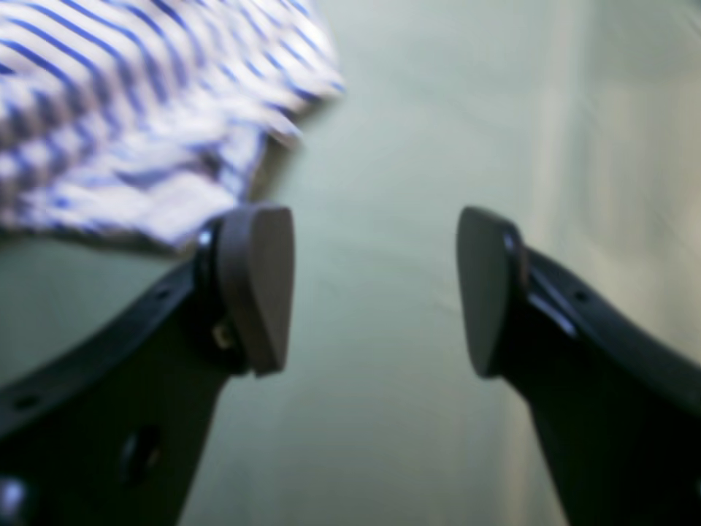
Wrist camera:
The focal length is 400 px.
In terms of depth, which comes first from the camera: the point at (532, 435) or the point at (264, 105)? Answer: The point at (532, 435).
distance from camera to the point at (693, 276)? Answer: 0.26 m.
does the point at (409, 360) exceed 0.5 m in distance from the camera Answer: No.
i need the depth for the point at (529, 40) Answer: 0.35 m.
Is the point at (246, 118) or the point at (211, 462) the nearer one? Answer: The point at (211, 462).
